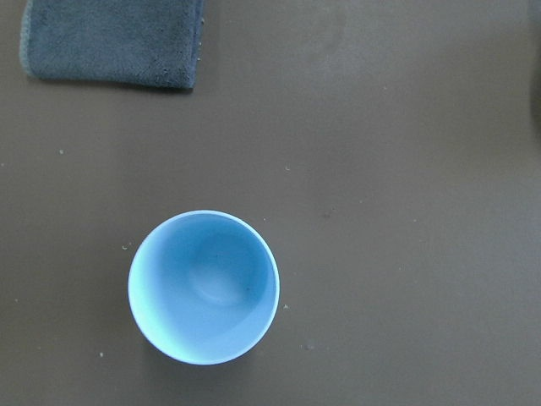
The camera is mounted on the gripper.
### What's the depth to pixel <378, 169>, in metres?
0.282 m

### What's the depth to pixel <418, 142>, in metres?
0.282 m

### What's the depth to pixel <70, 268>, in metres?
0.281 m

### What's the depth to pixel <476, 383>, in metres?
0.274 m

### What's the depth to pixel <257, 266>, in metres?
0.274 m

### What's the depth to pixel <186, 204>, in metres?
0.282 m

